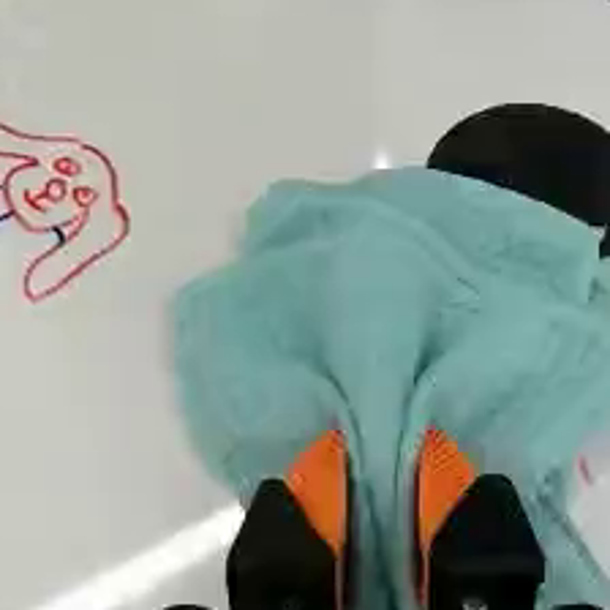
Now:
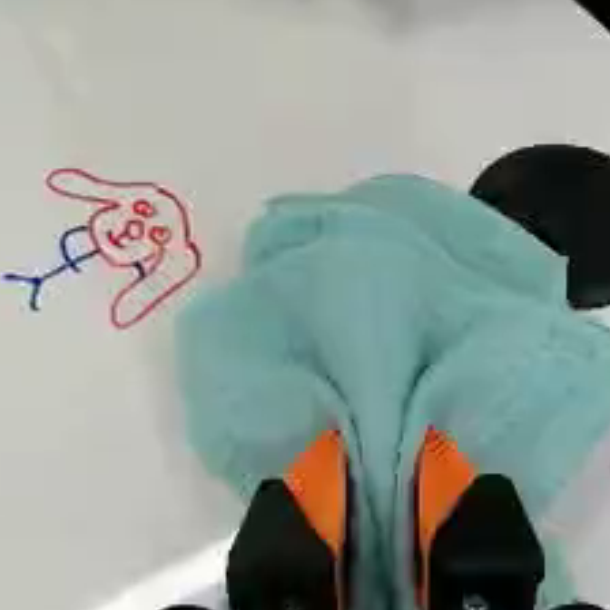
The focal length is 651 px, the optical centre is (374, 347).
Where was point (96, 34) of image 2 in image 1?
out of view
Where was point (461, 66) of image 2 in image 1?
[427, 17]
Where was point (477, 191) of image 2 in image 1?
[440, 154]
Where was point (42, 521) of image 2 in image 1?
out of view
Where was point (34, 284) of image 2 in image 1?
out of view
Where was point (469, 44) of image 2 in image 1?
out of view
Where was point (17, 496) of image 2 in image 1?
out of view
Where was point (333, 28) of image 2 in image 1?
out of view
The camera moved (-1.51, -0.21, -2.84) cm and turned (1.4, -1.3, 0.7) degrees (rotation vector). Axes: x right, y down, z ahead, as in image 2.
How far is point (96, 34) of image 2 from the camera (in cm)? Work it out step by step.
Match in image 1: out of view, so can't triangulate
Estimated depth ≈ 35.8 cm
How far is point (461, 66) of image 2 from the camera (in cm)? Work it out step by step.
Match in image 1: (427, 17)
Lens distortion: small
With the camera's turn undone = (427, 17) rotated by (-1.4, 1.3, -0.7) degrees = (437, 35)
Shift in y = 35 - 66 = -31 px
Pixels from centre = 35 - 347 = -312 px
Depth = (focal length · move down - pixels from centre · move ahead) / shift = (651 · (-0.21) - (-312) · (-2.84)) / (-31) = (-136.71 - 886.08) / (-31) = -1022.79 / (-31) = 33.0 cm
